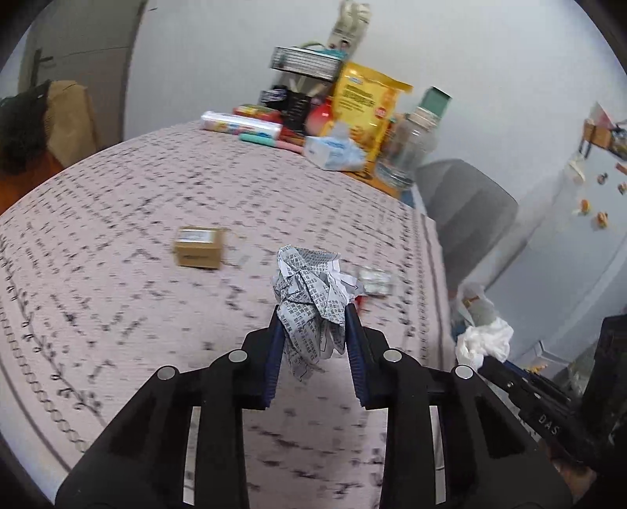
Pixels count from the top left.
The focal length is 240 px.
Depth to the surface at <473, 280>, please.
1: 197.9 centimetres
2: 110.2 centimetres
2: 110.2 centimetres

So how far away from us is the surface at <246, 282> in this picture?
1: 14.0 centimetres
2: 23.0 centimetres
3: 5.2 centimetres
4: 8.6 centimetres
2: 23.0 centimetres

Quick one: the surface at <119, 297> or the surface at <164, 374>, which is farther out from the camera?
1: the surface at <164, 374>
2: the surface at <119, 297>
2: the surface at <119, 297>

